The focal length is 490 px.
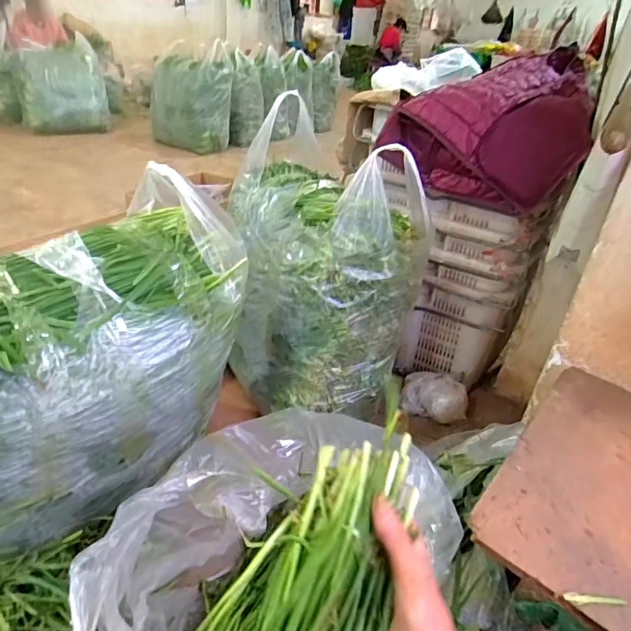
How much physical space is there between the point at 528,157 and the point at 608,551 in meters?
0.738

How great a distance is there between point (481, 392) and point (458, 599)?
0.832 metres

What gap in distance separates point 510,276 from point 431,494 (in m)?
0.620

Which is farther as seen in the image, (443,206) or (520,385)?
(520,385)

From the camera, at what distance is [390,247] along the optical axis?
3.128 feet

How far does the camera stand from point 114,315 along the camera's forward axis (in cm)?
70.3

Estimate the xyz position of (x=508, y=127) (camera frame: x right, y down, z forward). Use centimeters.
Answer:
(39.5, -38.5, 98.7)

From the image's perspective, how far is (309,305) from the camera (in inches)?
39.63

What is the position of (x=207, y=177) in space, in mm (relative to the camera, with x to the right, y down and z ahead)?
(-488, -626, 2188)

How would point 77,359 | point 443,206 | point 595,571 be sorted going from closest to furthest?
point 595,571, point 77,359, point 443,206

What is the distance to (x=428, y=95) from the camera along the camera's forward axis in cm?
106.2

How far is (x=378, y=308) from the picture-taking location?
104.1 cm

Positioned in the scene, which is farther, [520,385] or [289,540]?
[520,385]

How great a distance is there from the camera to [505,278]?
1163mm

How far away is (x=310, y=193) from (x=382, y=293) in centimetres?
28.0

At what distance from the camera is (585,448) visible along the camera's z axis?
0.723 meters

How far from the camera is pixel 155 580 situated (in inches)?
28.44

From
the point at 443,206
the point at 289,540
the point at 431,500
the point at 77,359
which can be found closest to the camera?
the point at 289,540

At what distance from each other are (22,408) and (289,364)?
0.586m

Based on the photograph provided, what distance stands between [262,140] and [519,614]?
110.5 cm

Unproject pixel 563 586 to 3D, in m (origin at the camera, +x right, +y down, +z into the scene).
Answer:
(0.273, 0.298, 0.540)

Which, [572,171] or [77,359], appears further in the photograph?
[572,171]

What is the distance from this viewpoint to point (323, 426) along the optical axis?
35.92 inches
